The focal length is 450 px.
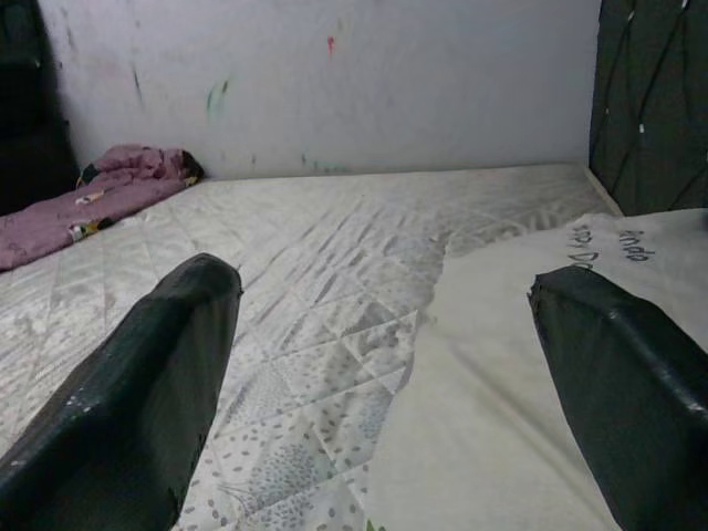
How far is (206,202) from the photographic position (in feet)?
4.413

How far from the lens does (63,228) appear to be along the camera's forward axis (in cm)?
117.9

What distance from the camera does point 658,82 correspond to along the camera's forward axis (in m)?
0.701

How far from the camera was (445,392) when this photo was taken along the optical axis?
26.6 cm

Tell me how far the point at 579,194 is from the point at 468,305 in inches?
31.70

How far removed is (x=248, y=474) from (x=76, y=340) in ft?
1.413

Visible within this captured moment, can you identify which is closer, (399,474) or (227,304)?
(227,304)

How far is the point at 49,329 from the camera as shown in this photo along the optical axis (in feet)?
2.417

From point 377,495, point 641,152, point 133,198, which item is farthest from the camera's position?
point 133,198

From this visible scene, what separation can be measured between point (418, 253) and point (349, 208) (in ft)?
1.140

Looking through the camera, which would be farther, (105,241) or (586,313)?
(105,241)

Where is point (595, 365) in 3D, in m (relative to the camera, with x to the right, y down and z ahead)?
(0.042, 0.018, 0.078)

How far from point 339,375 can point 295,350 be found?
84 mm

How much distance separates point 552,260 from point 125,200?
1340 mm

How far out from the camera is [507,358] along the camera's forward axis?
0.937 ft

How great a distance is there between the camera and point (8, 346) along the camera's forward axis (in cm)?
70.1

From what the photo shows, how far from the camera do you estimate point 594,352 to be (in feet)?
0.257

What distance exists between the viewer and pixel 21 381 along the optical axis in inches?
23.91

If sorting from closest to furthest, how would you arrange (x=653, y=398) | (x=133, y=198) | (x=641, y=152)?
1. (x=653, y=398)
2. (x=641, y=152)
3. (x=133, y=198)

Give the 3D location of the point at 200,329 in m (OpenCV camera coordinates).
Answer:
(-0.027, 0.012, 0.077)

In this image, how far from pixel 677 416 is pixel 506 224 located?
0.899m

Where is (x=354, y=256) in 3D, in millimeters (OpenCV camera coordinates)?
(-4, -7, 861)
